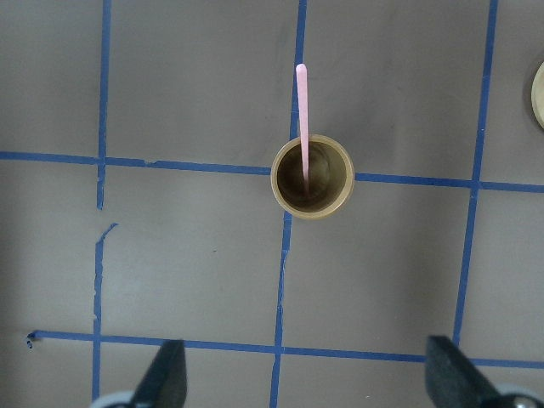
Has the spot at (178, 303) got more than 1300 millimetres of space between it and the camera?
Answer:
no
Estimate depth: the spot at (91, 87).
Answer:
approx. 497 millimetres
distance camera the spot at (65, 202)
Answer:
approx. 513 millimetres
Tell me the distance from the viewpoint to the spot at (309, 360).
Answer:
approx. 533 millimetres
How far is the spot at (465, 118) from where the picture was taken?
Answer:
approx. 497 millimetres
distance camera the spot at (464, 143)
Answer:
approx. 501 millimetres
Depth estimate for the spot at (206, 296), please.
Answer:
approx. 525 millimetres
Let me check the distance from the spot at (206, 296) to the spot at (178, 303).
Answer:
approx. 40 millimetres
